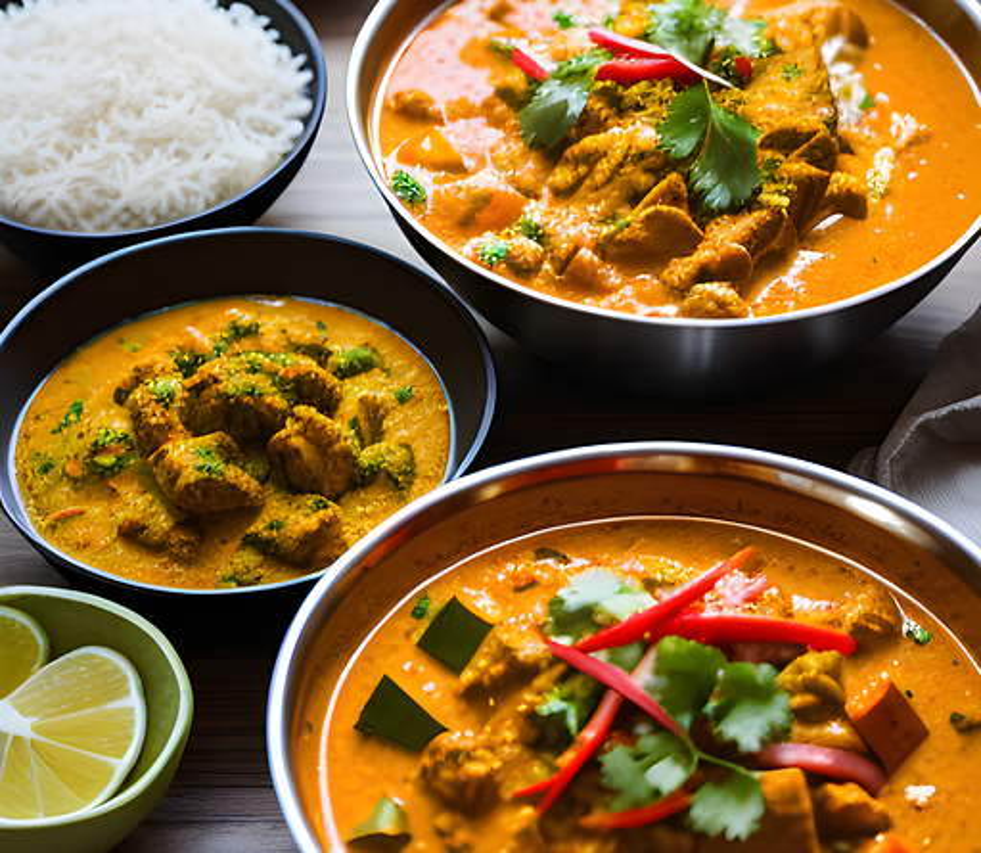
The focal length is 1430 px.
1. Judging from the image, how far is the yellow curry seen at [228, 443] from the fresh cilantro sprig seen at [727, 717]? No need to be exact. Don't use digits.
eight inches
2. the red chili pepper seen at [752, 631] vs the yellow curry seen at [228, 443], which is bigger irl
the yellow curry
3. distance from the chopped green herb garnish seen at [711, 148] to the red chili pepper seen at [752, 631]? No need to be exact. Don't use digits.
eight inches
4. which one closer to camera, the red chili pepper seen at [752, 631] or the chopped green herb garnish seen at [711, 148]?
the red chili pepper
